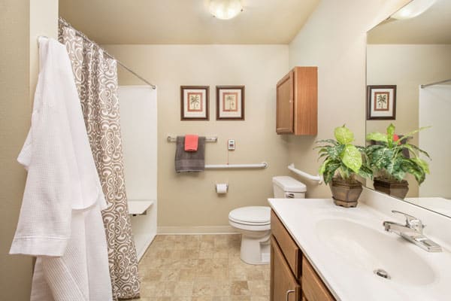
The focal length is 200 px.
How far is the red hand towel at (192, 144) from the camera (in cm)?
236.3
